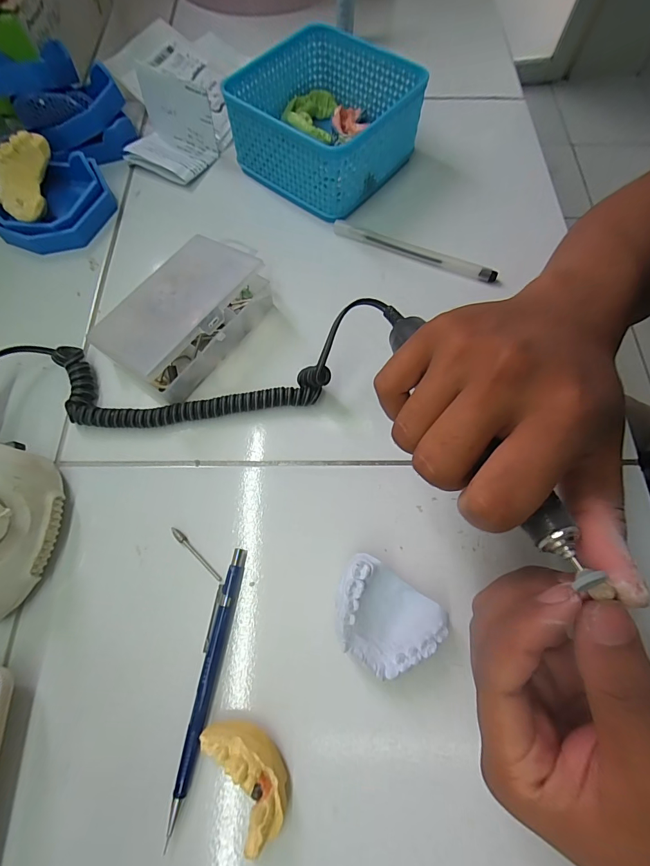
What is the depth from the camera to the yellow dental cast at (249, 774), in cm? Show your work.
Edges: (208, 725), (260, 854)
Physical size parallel to the image plane ≈ 7.0 cm
Size in pixels = √((260 - 208)² + (854 - 725)²) = 139 px
Focal length ≈ 380 px
Distance from the camera = focal length · physical size / size in pixels = 380 · 7.0 / 139 = 19.1 cm
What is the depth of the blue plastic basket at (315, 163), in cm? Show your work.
Edges: (230, 75), (405, 163)
Physical size parallel to the image plane ≈ 17.4 cm
Size in pixels = √((405 - 230)² + (163 - 75)²) = 196 px
Distance from the camera = focal length · physical size / size in pixels = 380 · 17.4 / 196 = 33.7 cm
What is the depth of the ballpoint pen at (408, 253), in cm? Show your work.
Edges: (333, 227), (497, 279)
Physical size parallel to the image plane ≈ 14.6 cm
Size in pixels = √((497 - 333)² + (279 - 227)²) = 172 px
Distance from the camera = focal length · physical size / size in pixels = 380 · 14.6 / 172 = 32.3 cm
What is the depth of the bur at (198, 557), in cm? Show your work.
Edges: (171, 528), (222, 580)
Physical size parallel to the image plane ≈ 4.6 cm
Size in pixels = √((222 - 171)² + (580 - 528)²) = 73 px
Distance from the camera = focal length · physical size / size in pixels = 380 · 4.6 / 73 = 23.9 cm
